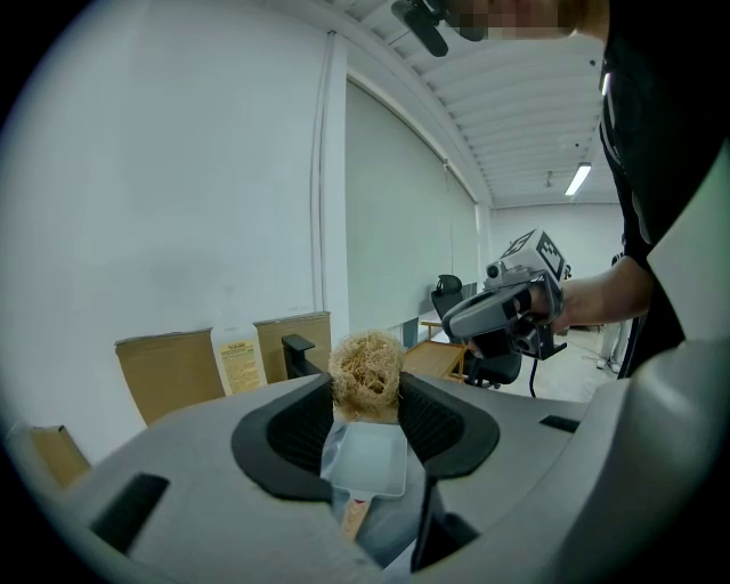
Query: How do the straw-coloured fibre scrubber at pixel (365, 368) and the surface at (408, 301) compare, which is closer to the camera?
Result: the straw-coloured fibre scrubber at pixel (365, 368)
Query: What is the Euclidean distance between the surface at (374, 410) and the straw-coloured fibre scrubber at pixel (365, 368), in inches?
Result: approx. 1.1in
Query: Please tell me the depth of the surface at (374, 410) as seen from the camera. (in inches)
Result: approx. 3.8in
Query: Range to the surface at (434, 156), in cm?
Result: approx. 164.7cm
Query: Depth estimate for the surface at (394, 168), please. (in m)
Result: approx. 1.123m
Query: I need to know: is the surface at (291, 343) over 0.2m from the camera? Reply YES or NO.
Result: YES
